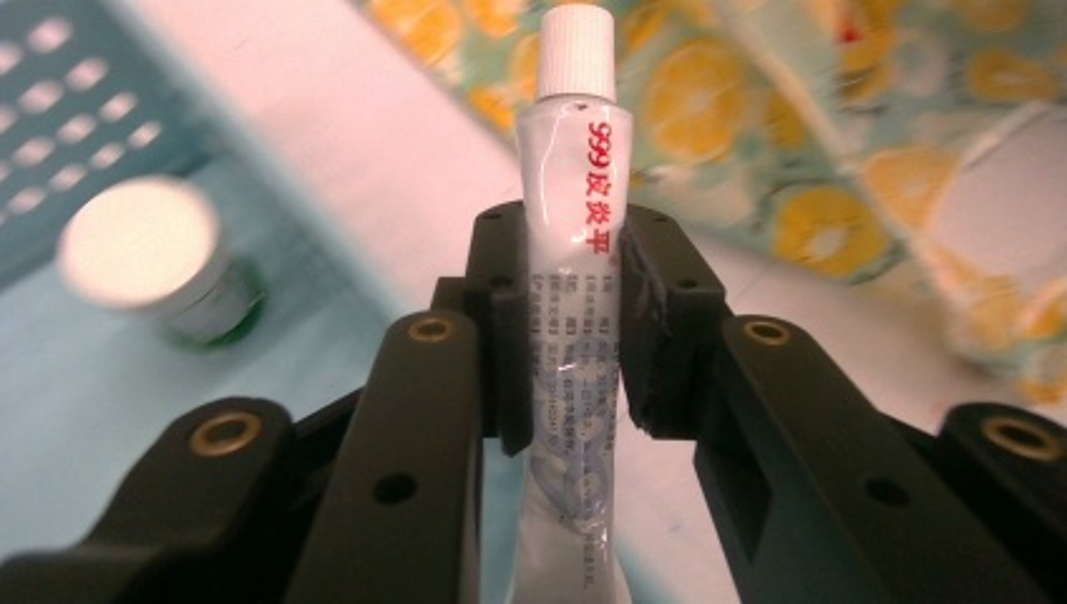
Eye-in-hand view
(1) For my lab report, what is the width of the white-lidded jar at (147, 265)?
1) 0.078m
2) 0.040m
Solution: 2
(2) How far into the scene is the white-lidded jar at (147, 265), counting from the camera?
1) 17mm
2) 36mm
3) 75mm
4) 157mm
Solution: 4
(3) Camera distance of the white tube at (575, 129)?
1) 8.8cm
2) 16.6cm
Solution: 1
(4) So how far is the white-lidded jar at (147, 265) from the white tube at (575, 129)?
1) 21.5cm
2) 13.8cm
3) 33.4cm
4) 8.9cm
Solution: 2
